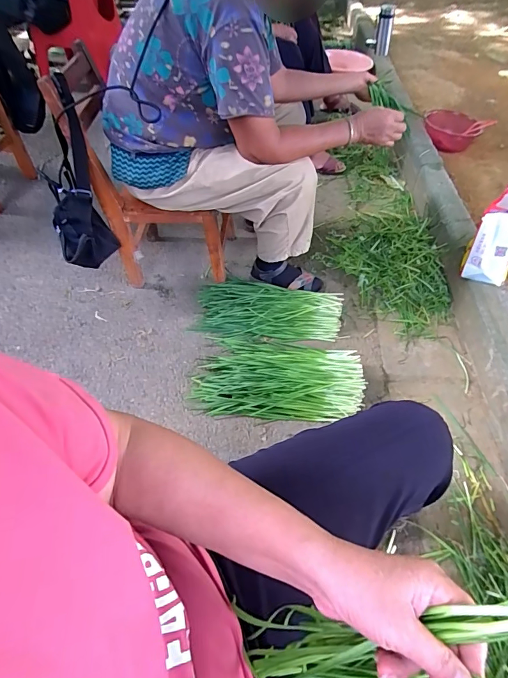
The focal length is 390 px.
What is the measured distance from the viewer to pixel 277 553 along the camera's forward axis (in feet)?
0.986

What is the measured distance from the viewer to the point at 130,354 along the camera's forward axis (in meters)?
1.074

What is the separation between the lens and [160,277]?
1240mm

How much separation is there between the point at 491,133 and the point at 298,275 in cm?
135.0

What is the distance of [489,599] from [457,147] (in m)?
1.663

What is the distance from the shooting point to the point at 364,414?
0.513m

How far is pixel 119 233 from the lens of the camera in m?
1.040

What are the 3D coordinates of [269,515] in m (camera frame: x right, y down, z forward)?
(0.012, 0.133, 0.308)

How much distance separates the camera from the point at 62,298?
1179 mm

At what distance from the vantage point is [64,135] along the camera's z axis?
851 millimetres

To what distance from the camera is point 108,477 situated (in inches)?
11.17

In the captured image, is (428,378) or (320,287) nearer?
(428,378)

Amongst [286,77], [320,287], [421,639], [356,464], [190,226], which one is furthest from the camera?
[190,226]

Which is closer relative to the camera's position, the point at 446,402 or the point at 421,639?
the point at 421,639

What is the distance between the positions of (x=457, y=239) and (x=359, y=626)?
46.83 inches

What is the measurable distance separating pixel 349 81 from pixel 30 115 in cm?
106.4

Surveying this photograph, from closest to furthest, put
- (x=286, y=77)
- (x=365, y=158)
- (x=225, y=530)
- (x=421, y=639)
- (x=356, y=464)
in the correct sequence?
(x=421, y=639) → (x=225, y=530) → (x=356, y=464) → (x=286, y=77) → (x=365, y=158)

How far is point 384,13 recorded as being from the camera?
6.801ft

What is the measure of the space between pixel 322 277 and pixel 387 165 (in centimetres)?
78.5

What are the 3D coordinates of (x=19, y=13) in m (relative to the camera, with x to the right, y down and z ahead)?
(-1.036, -1.440, 1.675)

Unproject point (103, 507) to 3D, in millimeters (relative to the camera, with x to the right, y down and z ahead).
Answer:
(-88, 97, 239)

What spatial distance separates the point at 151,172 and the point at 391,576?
872mm

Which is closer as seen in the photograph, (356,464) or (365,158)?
(356,464)
